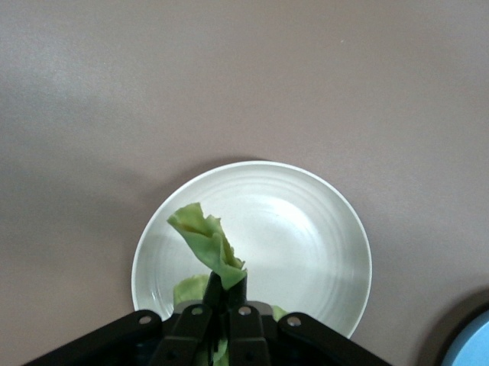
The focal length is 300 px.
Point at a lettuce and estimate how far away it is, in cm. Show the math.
Position in the image: (208, 245)
Edges: (183, 207), (241, 279)
Size in the image = √((241 - 183)² + (279 - 207)²) = 92 px
True size ≈ 4.5 cm
Distance from the camera = focal length · true size / size in the image = 300 · 4.5 / 92 = 14.7 cm
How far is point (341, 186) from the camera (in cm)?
26.8
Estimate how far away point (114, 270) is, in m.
0.251
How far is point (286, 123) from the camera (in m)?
0.255
